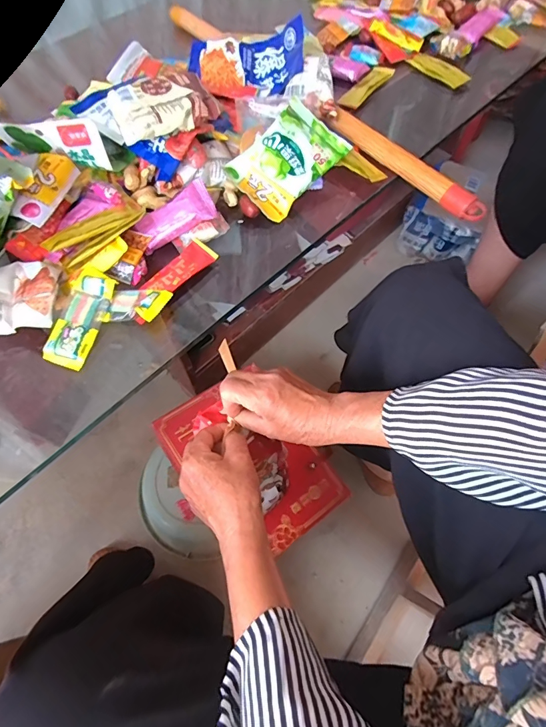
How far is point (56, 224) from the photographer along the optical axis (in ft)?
1.39

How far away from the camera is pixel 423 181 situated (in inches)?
17.87

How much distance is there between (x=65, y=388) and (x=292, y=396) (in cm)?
59.9

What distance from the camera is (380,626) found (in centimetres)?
63.3

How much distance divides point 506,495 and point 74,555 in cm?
71.5

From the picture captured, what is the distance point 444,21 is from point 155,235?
61.8 centimetres

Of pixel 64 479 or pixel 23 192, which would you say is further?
pixel 64 479

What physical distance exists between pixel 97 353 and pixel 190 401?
330mm

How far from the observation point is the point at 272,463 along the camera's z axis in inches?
19.74

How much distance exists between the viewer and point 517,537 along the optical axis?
13.60 inches

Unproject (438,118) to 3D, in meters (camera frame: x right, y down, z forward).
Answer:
(0.407, -0.604, 0.973)

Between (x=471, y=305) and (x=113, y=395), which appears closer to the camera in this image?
(x=471, y=305)

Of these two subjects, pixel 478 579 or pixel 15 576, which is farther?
pixel 15 576

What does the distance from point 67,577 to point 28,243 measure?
59.2cm

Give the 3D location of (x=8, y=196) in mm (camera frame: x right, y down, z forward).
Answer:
(-246, -155, 363)

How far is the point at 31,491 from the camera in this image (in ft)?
2.51

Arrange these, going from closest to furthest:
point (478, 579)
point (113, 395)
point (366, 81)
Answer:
point (478, 579) < point (366, 81) < point (113, 395)

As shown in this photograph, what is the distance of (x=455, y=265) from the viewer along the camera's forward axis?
0.41 metres

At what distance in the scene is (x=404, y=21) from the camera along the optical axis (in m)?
0.62

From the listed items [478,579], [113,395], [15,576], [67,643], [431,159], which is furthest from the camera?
[431,159]

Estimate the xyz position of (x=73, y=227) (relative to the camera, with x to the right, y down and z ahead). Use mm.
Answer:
(-204, -138, 400)

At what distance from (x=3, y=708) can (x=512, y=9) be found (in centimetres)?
107.8

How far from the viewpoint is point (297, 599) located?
67.4 cm
